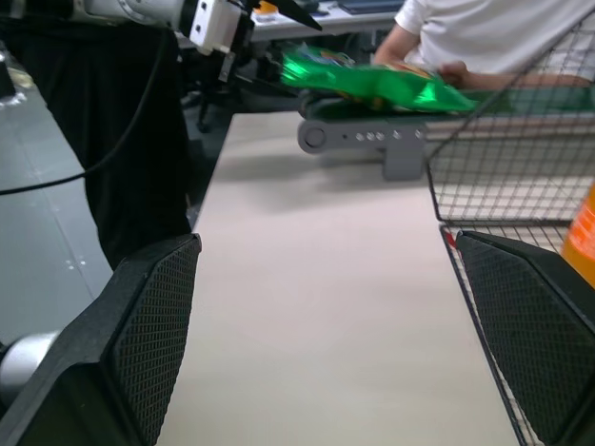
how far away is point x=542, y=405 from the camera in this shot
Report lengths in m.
Maybe 0.070 m.

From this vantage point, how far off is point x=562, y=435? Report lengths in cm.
It's about 6.6 cm away.

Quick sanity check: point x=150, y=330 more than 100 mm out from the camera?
No

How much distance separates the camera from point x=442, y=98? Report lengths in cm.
Its depth is about 39.9 cm.

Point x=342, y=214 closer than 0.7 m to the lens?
Yes

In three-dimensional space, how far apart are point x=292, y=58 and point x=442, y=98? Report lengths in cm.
I'd say 16.4 cm.

